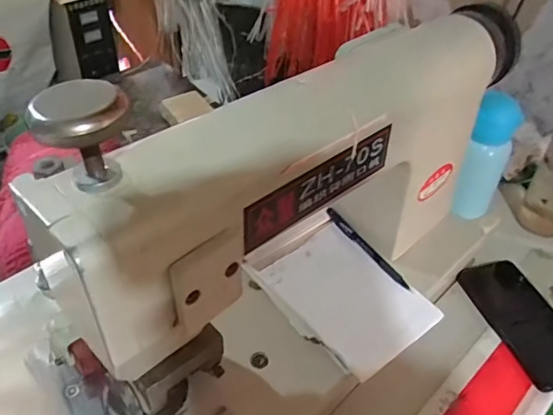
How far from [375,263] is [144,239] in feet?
1.14

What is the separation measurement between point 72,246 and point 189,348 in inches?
6.95

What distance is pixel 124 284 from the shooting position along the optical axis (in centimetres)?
28.0

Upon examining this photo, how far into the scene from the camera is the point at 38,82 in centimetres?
154.1

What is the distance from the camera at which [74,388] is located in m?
0.45

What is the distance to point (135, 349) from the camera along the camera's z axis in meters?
0.32

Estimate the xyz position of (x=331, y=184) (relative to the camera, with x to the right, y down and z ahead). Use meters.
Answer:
(0.044, -0.018, 0.396)

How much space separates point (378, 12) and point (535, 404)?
77.4 centimetres

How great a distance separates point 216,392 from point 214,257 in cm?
18.7

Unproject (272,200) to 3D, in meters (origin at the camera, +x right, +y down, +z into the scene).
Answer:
(-0.003, -0.005, 0.350)

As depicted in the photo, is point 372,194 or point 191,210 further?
point 372,194

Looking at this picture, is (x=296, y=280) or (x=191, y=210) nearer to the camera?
(x=191, y=210)

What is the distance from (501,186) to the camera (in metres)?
0.74

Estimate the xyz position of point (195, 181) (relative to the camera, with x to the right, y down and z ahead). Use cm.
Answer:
(-4.9, -1.6, 30.4)

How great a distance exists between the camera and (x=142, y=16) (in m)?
1.82

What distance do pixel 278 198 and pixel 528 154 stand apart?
24.87 inches

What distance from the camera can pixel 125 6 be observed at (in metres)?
1.82

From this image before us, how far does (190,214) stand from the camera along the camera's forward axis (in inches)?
11.93

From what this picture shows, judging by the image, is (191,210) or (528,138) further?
(528,138)

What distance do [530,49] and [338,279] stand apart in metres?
0.74

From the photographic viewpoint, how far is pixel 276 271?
0.56 m

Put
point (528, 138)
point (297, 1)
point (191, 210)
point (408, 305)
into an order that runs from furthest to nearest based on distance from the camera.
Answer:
1. point (297, 1)
2. point (528, 138)
3. point (408, 305)
4. point (191, 210)

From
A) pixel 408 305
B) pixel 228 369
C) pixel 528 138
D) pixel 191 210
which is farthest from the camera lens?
pixel 528 138
